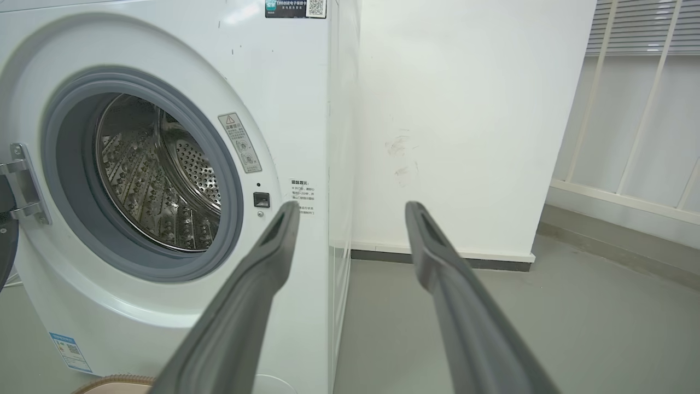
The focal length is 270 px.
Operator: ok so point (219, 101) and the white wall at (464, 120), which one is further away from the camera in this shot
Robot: The white wall at (464, 120) sits farther back.
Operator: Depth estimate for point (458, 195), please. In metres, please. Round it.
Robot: Close to 0.97 m.
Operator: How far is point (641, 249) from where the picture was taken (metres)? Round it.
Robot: About 1.09 m.
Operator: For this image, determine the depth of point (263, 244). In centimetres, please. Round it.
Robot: Approximately 9 cm.
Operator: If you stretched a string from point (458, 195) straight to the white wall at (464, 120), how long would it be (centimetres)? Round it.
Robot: Roughly 26 cm in a straight line.
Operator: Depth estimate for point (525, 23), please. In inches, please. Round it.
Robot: Approximately 31 in.
